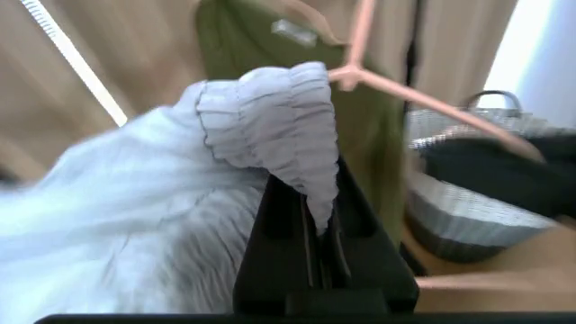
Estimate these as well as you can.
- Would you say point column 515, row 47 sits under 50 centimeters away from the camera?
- no
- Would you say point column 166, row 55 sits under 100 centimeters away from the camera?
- yes
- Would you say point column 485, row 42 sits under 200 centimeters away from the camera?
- yes
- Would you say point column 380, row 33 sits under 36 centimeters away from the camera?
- no
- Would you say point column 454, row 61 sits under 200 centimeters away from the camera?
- yes
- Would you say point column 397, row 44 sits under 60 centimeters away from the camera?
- no
